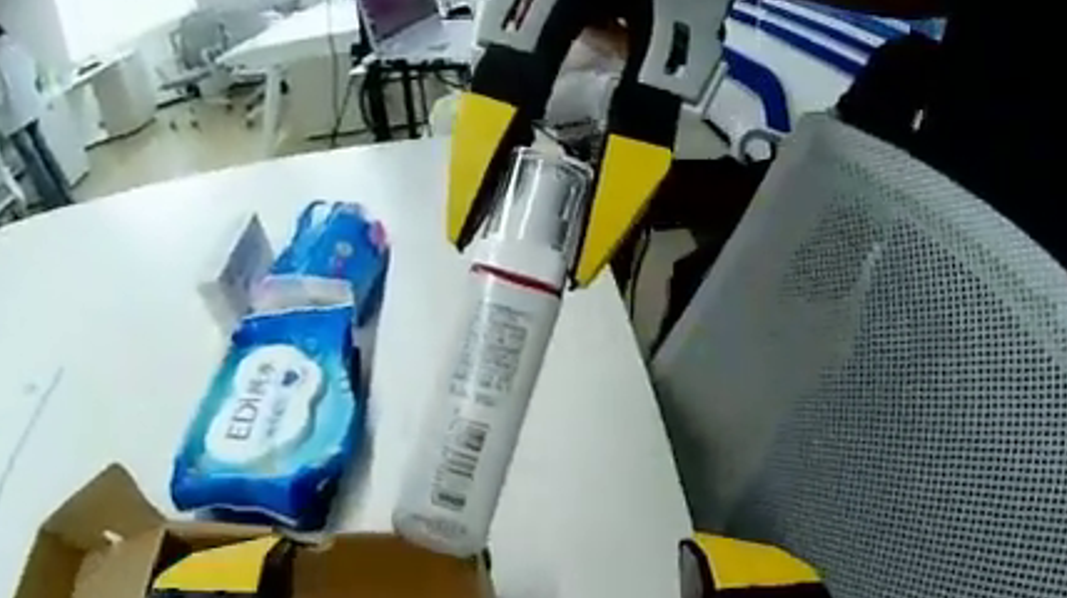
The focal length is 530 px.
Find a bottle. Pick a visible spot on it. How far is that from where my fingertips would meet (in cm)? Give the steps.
Where the fingertips would meet: pixel (479, 516), depth ≈ 12.4 cm
Bottle: pixel (524, 250), depth ≈ 14.5 cm
Forward = object depth - fingertip depth = 14.5 - 12.4 = 2.1 cm
Right of the fingertips ≈ 1.2 cm
Down from the fingertips ≈ -6.8 cm
Total distance = √(forward² + right² + down²) = √(2.1² + 1.2² + (-6.8)²) = 7.2 cm
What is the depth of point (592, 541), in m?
0.283
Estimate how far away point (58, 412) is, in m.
0.372
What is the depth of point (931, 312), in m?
0.186
